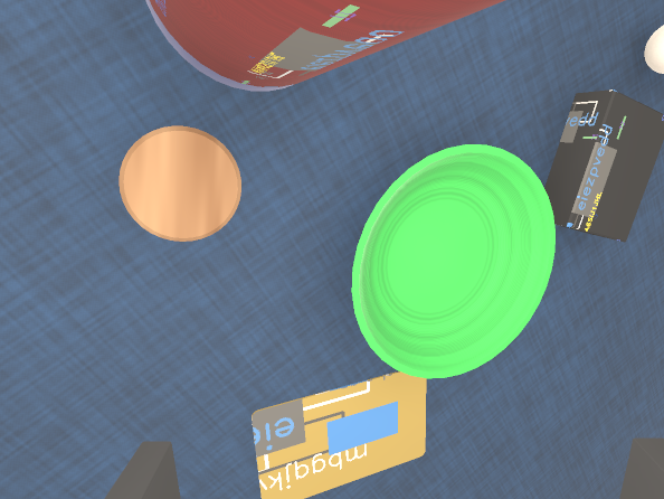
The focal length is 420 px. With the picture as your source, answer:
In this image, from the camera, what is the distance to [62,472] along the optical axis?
0.16 metres

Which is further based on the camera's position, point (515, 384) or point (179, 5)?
point (515, 384)

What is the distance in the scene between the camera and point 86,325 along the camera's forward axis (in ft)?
0.48

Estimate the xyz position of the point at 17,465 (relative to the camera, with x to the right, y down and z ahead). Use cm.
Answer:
(-11.2, 7.7, 14.9)

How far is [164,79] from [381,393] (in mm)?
159

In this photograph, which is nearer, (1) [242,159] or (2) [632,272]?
(1) [242,159]

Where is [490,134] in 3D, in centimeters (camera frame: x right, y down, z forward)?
(7.1, -5.1, 18.5)

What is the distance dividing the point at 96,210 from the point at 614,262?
259mm

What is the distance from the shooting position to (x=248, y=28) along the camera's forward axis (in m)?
0.07

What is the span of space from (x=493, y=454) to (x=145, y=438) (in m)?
0.19

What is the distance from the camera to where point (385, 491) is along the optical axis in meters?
0.22

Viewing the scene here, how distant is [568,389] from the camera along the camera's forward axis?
9.84 inches

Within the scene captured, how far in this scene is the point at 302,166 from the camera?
0.519 feet

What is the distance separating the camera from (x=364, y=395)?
195 millimetres

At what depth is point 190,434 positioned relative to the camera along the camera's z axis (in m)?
0.17

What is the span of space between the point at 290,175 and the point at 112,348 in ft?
0.29

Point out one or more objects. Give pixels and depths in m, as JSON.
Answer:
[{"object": "box", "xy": [604, 162], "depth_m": 0.186}, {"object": "card", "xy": [338, 436], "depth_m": 0.196}, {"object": "bowl", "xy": [453, 261], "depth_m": 0.190}, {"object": "cylinder", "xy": [180, 184], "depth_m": 0.098}]

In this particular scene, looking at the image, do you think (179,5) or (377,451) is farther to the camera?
(377,451)
